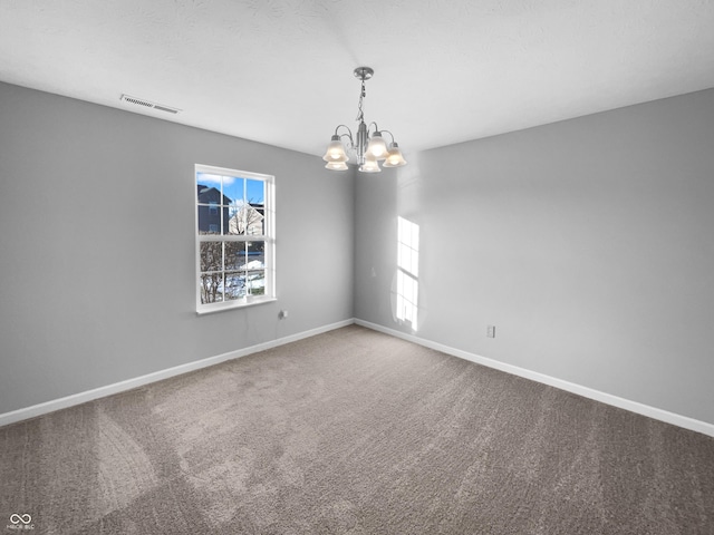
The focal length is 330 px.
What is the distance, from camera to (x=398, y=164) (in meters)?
2.33

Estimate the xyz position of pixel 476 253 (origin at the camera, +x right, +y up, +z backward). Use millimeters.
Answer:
(1376, 160, -3768)

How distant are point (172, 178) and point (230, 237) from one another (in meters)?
0.85

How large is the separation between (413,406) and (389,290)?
6.88 feet

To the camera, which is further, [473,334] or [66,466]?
[473,334]

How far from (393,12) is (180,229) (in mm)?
2736

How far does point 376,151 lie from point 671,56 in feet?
6.22

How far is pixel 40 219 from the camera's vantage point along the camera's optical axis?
2.57 m

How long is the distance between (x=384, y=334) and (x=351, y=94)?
10.6 ft

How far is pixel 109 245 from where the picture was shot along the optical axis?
9.50ft

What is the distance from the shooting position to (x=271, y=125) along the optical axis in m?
3.29

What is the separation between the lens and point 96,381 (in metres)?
2.88

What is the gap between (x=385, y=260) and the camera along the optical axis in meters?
4.77

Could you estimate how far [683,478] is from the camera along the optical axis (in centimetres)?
200

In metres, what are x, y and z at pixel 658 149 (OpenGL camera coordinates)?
(2.41, 0.94, -2.62)

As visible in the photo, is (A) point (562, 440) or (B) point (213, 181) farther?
(B) point (213, 181)

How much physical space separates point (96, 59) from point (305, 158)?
249 centimetres

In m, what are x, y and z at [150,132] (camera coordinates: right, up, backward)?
(-1.93, 1.26, -3.06)

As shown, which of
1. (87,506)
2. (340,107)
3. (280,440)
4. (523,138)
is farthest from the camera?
(523,138)

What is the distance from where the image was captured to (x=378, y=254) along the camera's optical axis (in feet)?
15.9

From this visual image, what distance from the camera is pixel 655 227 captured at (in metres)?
2.66

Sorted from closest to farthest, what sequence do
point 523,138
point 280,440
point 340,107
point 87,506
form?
point 87,506 → point 280,440 → point 340,107 → point 523,138

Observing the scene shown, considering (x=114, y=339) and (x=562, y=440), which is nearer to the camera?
(x=562, y=440)
